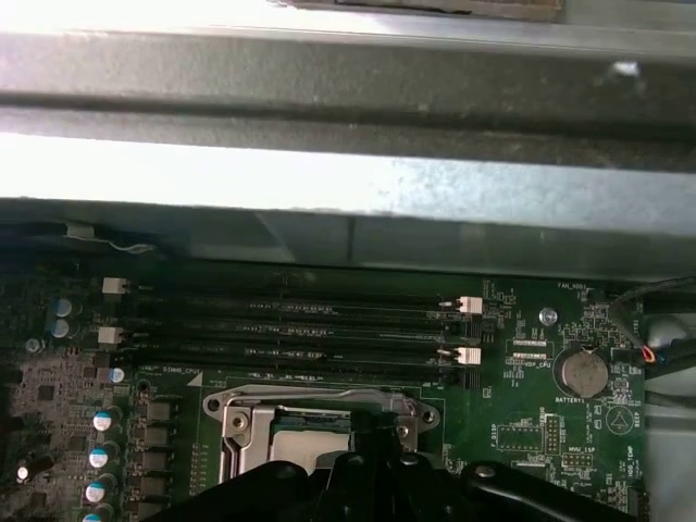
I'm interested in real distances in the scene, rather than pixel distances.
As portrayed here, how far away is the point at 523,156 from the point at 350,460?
3.60 inches

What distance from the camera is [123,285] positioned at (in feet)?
0.587

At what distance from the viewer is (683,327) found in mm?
207

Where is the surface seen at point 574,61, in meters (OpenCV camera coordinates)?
(0.024, -0.022, 0.046)

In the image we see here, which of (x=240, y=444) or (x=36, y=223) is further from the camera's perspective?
(x=240, y=444)

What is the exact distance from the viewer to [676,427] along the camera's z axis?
202 mm

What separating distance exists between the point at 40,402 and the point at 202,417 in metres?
0.072

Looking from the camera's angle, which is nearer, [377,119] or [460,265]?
[377,119]

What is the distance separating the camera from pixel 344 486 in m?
0.096

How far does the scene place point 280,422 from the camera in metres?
0.184

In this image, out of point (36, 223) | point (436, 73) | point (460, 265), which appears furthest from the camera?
point (460, 265)

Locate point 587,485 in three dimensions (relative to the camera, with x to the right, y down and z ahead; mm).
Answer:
(106, 96, 186)

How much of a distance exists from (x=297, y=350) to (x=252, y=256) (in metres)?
0.046

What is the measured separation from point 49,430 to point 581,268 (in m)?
0.234

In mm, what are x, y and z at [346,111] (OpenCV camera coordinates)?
(0, -16, 45)

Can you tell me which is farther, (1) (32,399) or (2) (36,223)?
(1) (32,399)

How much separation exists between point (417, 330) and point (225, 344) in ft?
0.277

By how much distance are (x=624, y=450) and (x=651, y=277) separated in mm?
77

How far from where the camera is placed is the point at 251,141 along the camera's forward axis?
4.6 cm

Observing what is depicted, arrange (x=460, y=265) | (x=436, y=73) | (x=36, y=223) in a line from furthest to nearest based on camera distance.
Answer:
1. (x=460, y=265)
2. (x=36, y=223)
3. (x=436, y=73)

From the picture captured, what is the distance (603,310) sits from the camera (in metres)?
0.193

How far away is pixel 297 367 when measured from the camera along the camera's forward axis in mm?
189

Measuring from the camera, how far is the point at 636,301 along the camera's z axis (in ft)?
0.634
